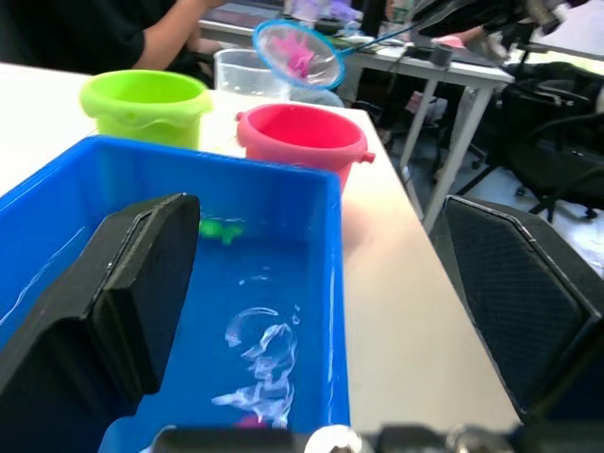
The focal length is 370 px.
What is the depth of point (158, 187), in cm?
28.7
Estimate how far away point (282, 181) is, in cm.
27.5
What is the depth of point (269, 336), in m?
0.222
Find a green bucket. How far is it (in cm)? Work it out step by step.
Location: (147, 106)
Endpoints: (80, 94), (202, 114)
Size in pixels = sqrt((202 - 80)**2 + (114 - 94)**2) = 124 px
Actual size ~ 10.0 cm
Depth = focal length * actual size / size in pixels = 370 * 10.0 / 124 = 29.8 cm
